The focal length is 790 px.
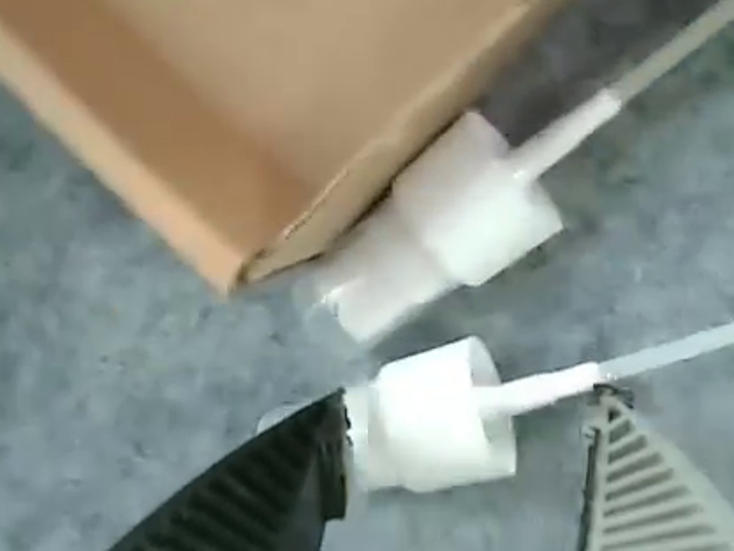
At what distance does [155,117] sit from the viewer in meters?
0.117

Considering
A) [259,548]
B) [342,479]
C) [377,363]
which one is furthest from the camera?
[377,363]

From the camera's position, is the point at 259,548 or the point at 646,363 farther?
the point at 646,363

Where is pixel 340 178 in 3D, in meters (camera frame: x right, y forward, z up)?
(-0.003, 0.099, 0.012)

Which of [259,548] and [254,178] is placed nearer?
[259,548]

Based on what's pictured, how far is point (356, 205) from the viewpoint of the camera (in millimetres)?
119

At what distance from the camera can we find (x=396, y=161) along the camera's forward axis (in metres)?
0.114

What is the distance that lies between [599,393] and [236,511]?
61 millimetres

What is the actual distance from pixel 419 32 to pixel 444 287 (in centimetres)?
4.2

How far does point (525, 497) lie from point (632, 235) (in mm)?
50

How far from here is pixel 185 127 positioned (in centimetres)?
12.3

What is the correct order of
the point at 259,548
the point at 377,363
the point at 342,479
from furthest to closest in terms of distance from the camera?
the point at 377,363 > the point at 342,479 > the point at 259,548

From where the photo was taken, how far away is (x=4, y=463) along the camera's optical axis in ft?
0.541

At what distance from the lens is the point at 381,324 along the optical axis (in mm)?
130

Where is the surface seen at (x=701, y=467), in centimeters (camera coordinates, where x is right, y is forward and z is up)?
(5.7, 13.4, -3.2)

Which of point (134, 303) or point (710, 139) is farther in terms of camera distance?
point (134, 303)

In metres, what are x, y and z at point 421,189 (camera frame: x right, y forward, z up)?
(0.008, 0.119, 0.013)

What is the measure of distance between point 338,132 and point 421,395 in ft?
0.155

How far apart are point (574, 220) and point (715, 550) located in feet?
0.195

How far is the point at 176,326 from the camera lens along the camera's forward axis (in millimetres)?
152

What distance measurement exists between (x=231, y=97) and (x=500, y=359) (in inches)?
2.59

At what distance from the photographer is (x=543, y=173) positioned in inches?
5.23

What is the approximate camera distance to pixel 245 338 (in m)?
0.149
